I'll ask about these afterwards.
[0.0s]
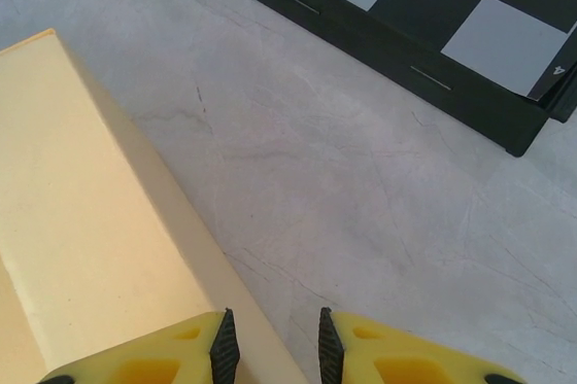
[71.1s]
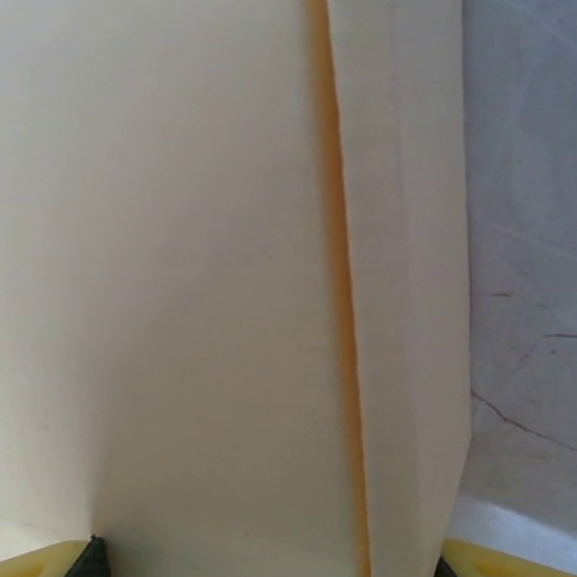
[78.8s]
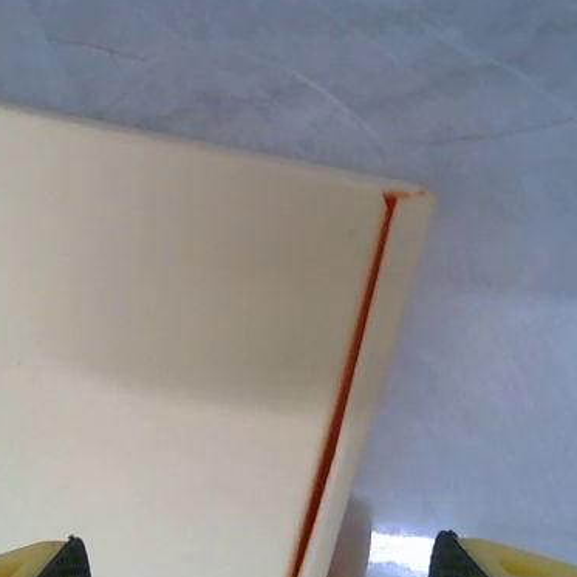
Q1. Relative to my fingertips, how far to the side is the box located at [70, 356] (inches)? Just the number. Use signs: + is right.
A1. -1.5

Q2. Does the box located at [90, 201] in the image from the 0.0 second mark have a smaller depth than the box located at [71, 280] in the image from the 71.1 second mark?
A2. No

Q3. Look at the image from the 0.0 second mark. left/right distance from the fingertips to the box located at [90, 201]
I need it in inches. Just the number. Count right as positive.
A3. -2.0

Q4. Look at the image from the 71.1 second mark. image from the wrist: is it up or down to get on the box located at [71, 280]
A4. up

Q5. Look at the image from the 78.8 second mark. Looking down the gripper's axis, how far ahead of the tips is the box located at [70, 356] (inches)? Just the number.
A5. 1.5

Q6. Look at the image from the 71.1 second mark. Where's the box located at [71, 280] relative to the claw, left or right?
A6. left

